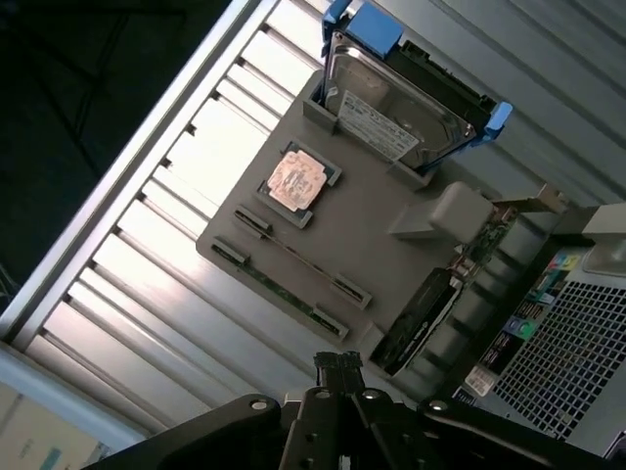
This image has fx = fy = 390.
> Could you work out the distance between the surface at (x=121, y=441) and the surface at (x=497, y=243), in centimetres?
34.9 cm
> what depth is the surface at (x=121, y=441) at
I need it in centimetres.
32.9 cm
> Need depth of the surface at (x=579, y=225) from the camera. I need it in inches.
12.7 in
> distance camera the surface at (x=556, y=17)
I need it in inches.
14.5 in
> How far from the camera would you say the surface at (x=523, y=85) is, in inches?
14.5 in
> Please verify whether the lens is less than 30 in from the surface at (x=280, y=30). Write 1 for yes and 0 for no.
1
